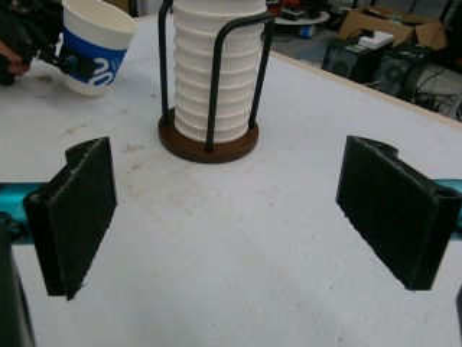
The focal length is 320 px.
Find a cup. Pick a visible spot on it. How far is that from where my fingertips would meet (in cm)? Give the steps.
Where the fingertips would meet: pixel (227, 191), depth ≈ 11.2 cm
Cup: pixel (98, 32), depth ≈ 32.7 cm
Forward = object depth - fingertip depth = 32.7 - 11.2 = 21.5 cm
Right of the fingertips ≈ -11.7 cm
Down from the fingertips ≈ -15.3 cm
Straight-line distance = √(forward² + right² + down²) = √(21.5² + (-11.7)² + (-15.3)²) = 28.9 cm
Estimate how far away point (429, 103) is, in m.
1.74
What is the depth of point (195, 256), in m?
0.22
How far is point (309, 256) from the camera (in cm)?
22.6
